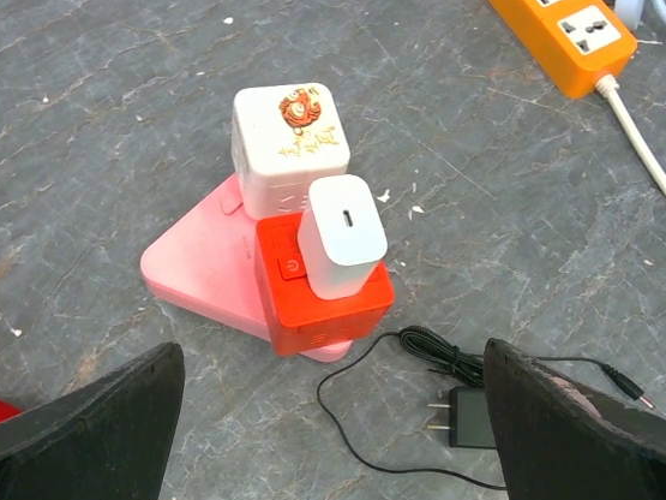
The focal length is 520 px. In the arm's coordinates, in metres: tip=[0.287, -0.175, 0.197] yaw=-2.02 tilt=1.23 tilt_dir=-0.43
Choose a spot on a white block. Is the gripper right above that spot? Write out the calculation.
White block: pixel (342, 236)
Where the gripper would land: (347, 420)
Error right in the image: about 0.003 m
Error up in the image: about 0.061 m
Image right, in the arm's axes = (cos(yaw), sin(yaw)) = (cos(-2.02), sin(-2.02)) = (-0.434, -0.901)
Image up, in the arm's axes = (-sin(yaw), cos(yaw)) = (0.901, -0.434)
Move = error right * image right + error up * image up = 0.003 * (-0.434, -0.901) + 0.061 * (0.901, -0.434) = (0.054, -0.029) m
Goal = tip + move = (0.287, -0.175) + (0.054, -0.029) = (0.341, -0.204) m
Length of the move = sqrt(0.054^2 + (-0.029)^2) = 0.061 m
Lined up (within 0.02 m)? 0.061 >= 0.02, so no
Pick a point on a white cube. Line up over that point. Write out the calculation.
White cube: pixel (289, 143)
Where the gripper would land: (347, 420)
Error right in the image: about -0.027 m
Error up in the image: about 0.135 m
Image right, in the arm's axes = (cos(yaw), sin(yaw)) = (cos(-2.02), sin(-2.02)) = (-0.434, -0.901)
Image up, in the arm's axes = (-sin(yaw), cos(yaw)) = (0.901, -0.434)
Move = error right * image right + error up * image up = -0.027 * (-0.434, -0.901) + 0.135 * (0.901, -0.434) = (0.133, -0.034) m
Goal = tip + move = (0.287, -0.175) + (0.133, -0.034) = (0.420, -0.209) m
Length of the move = sqrt(0.133^2 + (-0.034)^2) = 0.137 m
Lined up before the move (within 0.02 m)? 0.137 >= 0.02, so no
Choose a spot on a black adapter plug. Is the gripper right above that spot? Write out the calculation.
Black adapter plug: pixel (469, 430)
Where the gripper would land: (347, 420)
Error right in the image: about 0.071 m
Error up in the image: about -0.008 m
Image right, in the arm's axes = (cos(yaw), sin(yaw)) = (cos(-2.02), sin(-2.02)) = (-0.434, -0.901)
Image up, in the arm's axes = (-sin(yaw), cos(yaw)) = (0.901, -0.434)
Move = error right * image right + error up * image up = 0.071 * (-0.434, -0.901) + (-0.008) * (0.901, -0.434) = (-0.038, -0.060) m
Goal = tip + move = (0.287, -0.175) + (-0.038, -0.060) = (0.249, -0.235) m
Length of the move = sqrt((-0.038)^2 + (-0.060)^2) = 0.071 m
Lined up (within 0.02 m)? 0.071 >= 0.02, so no
